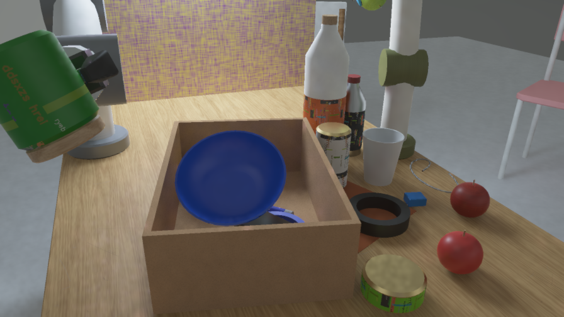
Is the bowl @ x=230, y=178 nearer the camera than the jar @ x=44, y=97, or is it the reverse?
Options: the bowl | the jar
the jar
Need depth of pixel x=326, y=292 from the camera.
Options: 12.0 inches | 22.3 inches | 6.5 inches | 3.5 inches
22.3 inches
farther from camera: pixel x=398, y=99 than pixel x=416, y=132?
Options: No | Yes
No
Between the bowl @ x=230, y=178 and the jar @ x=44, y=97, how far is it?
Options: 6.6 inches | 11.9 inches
11.9 inches
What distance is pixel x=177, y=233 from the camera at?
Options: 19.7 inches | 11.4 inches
19.7 inches
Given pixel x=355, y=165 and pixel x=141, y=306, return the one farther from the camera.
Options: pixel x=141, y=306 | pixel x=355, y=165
pixel x=355, y=165
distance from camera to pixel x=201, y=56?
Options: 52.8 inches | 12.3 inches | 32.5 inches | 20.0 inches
52.8 inches
